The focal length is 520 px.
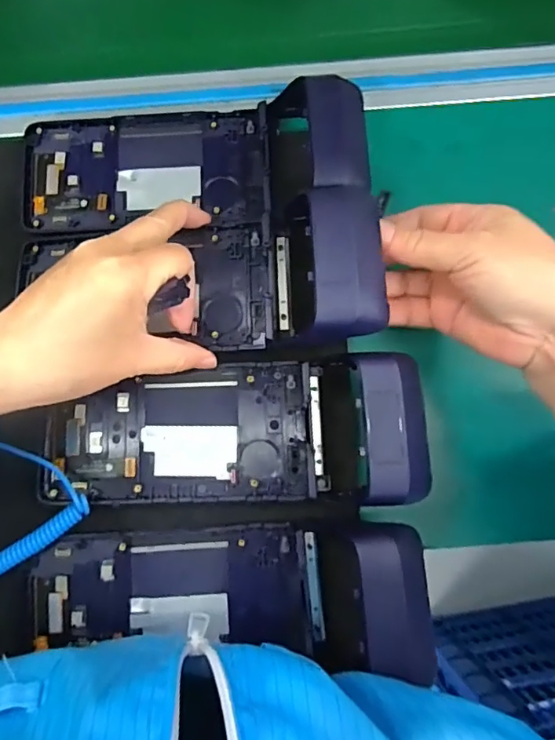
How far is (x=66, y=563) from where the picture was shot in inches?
12.14

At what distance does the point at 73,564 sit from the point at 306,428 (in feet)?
0.519

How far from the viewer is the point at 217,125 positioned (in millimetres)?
336

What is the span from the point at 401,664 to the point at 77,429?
212 millimetres

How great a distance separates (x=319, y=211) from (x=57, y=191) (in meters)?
0.185

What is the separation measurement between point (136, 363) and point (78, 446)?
8.6cm

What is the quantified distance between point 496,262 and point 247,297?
132 millimetres

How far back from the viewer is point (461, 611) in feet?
3.674

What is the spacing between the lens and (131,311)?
0.809ft

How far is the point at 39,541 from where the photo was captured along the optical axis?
0.297 meters

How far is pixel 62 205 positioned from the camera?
12.89 inches

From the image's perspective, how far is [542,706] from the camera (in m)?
0.784

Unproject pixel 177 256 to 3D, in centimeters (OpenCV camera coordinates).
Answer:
(-5.1, -5.8, 25.5)

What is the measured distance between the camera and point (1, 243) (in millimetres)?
325

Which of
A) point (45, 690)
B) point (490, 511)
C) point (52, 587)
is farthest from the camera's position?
point (490, 511)

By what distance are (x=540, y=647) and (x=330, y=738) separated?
92.7cm

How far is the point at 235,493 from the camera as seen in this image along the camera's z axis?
31.4 centimetres

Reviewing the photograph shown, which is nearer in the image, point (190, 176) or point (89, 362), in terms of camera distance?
point (89, 362)

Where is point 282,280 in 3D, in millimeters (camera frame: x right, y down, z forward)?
(2, -55, 309)

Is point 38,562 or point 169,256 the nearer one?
point 169,256

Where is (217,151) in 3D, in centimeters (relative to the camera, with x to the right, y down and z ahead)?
(-4.1, -14.9, 33.6)

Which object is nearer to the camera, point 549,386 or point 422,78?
point 549,386

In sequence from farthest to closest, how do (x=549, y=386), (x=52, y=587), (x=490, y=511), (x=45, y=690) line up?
(x=490, y=511) > (x=52, y=587) > (x=549, y=386) > (x=45, y=690)
